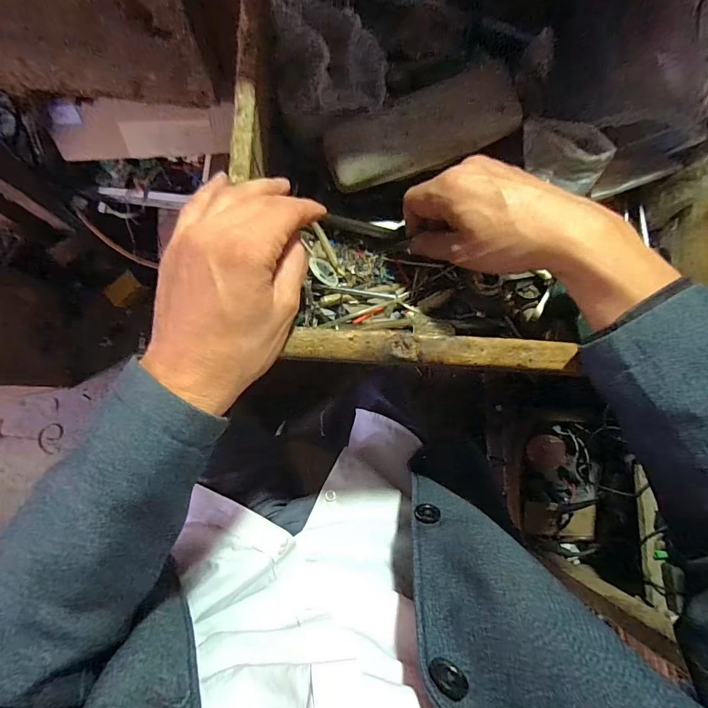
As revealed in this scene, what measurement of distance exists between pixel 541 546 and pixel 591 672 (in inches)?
23.53

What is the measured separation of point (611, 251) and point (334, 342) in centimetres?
17.8

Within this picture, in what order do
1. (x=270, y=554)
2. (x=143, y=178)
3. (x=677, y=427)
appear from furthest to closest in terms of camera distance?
(x=143, y=178) → (x=270, y=554) → (x=677, y=427)

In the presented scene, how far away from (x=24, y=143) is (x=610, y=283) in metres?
0.926

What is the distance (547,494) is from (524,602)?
1.879 ft

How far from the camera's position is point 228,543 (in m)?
0.402

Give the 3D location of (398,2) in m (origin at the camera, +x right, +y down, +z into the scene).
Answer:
(0.035, -0.274, 0.313)

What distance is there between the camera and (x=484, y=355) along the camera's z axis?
271 millimetres

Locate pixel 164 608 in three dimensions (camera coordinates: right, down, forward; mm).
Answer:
(-136, 183, 289)

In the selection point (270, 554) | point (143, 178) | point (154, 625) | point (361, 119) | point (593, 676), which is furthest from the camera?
point (143, 178)

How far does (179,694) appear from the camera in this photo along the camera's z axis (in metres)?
0.233

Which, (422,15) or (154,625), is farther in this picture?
(422,15)

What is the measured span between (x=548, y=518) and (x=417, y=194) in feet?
2.233

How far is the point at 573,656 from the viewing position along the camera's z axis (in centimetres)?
20.1

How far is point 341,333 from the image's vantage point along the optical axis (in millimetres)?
264

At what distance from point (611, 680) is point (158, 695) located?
0.775ft

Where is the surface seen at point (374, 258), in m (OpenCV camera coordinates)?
(0.020, -0.091, 0.381)

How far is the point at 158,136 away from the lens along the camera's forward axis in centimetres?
59.5

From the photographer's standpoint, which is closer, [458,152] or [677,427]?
[677,427]

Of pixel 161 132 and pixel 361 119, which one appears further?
pixel 161 132

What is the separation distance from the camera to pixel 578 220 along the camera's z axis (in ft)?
0.826

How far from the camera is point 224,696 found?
25.6 cm

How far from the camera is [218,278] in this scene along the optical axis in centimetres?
20.6
